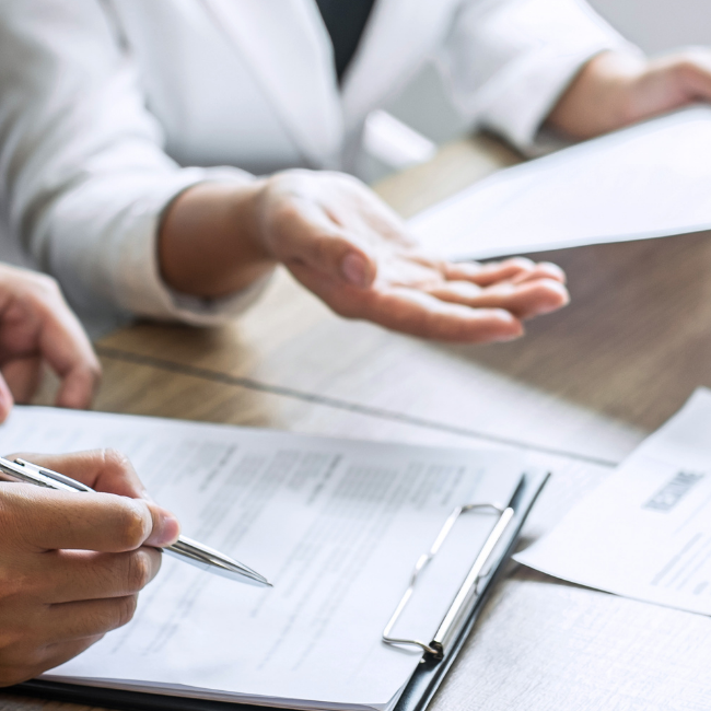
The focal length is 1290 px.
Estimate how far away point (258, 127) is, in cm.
100.6
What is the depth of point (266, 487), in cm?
59.3
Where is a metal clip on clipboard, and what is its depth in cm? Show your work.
Position in the image: (465, 589)
Opposite edges: (418, 647), (498, 506)
Span in the image = √((498 − 418)² + (647 − 506)²) = 162 px
True span ≈ 6.4 cm
Depth = focal length × true span ÷ span in the image = 1290 × 6.4 ÷ 162 = 51.0 cm
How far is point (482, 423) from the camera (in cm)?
66.1
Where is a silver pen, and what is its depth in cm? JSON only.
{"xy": [69, 484], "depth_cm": 49.1}
